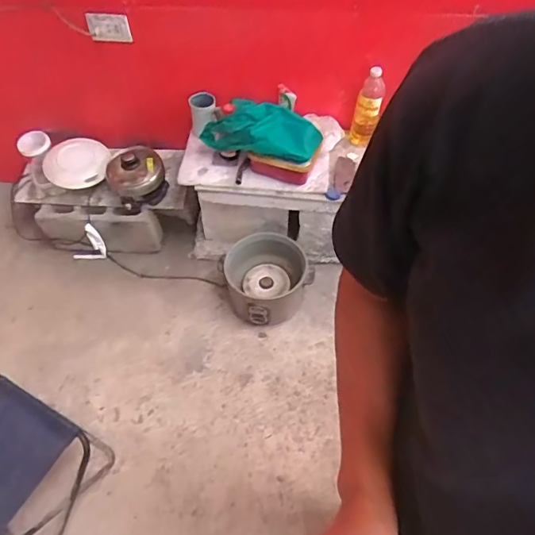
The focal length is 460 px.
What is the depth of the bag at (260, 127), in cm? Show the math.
Opposite edges: (207, 123), (322, 141)
Physical span ≈ 34.7 cm
Span in pixels = √((322 - 207)² + (141 - 123)²) = 116 px
Depth = focal length × physical span / span in pixels = 460 × 34.7 / 116 = 137.6 cm
